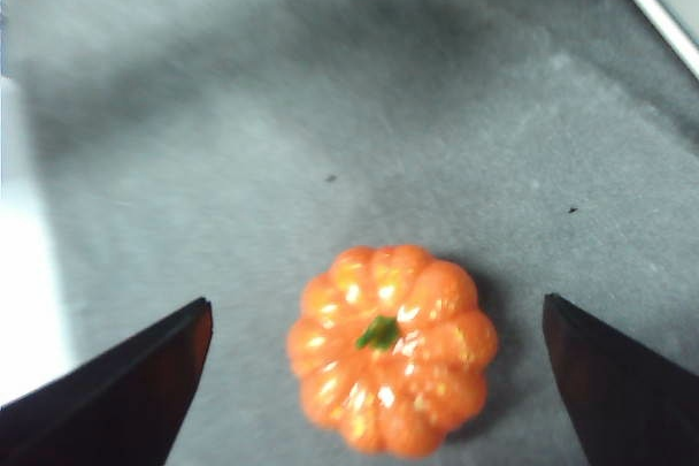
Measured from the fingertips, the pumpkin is 8.0 cm away.
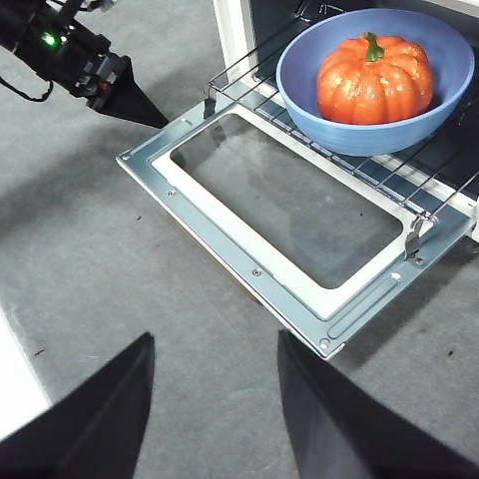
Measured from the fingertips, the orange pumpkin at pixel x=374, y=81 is 25.6 cm away.
